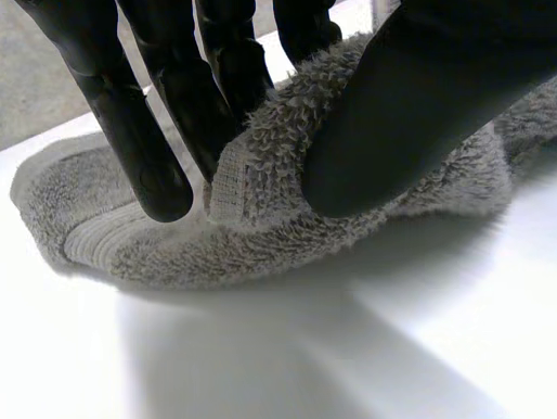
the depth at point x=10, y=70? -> roughly 0.599m
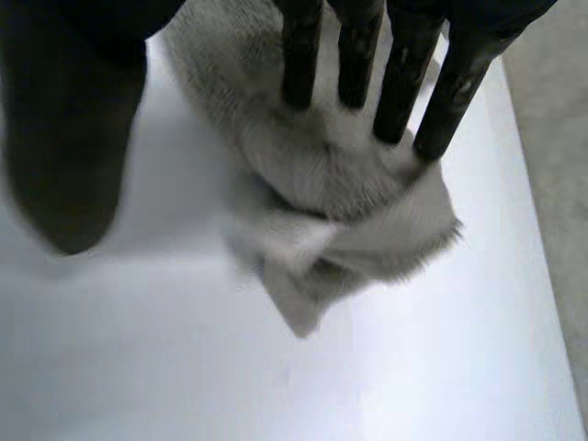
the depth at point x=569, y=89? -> roughly 0.595m
